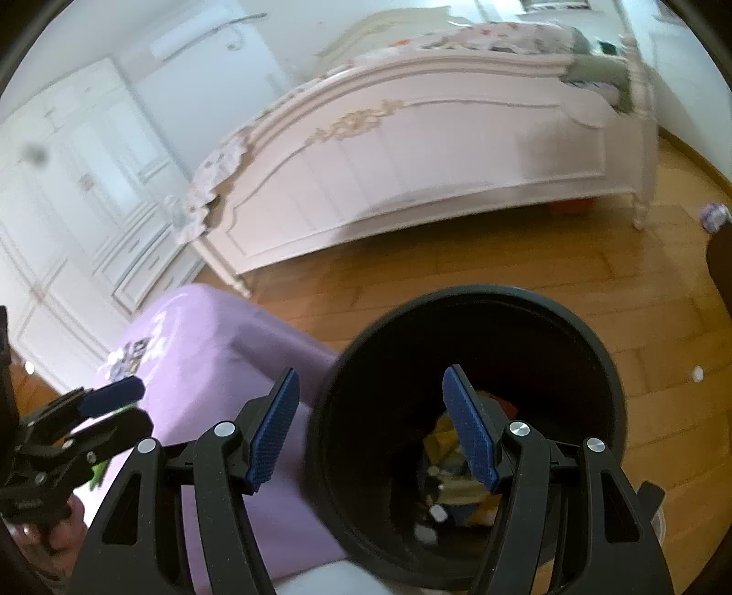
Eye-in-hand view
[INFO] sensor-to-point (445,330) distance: 311 millimeters
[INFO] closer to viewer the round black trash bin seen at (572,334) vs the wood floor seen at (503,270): The round black trash bin
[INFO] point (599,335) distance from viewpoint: 563 millimeters
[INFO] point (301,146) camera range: 802 millimeters
